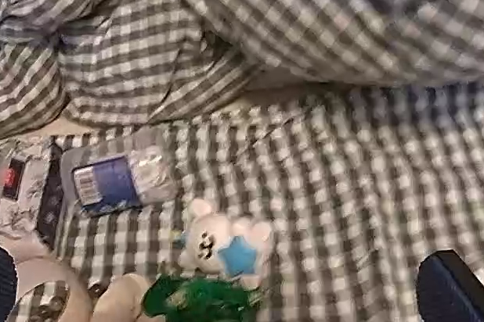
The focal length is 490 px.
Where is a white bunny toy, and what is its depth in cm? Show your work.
Location: (220, 247)
Edges: (184, 232), (269, 256)
Apparent size = √((269 − 184)² + (256 − 232)²) = 88 px
Real size ≈ 6.3 cm
Depth = focal length × real size / apparent size = 490 × 6.3 / 88 = 35.1 cm
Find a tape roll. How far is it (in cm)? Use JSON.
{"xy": [37, 264], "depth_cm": 34.2}
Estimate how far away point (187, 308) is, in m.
0.295
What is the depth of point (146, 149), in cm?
38.6
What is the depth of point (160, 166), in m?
0.384
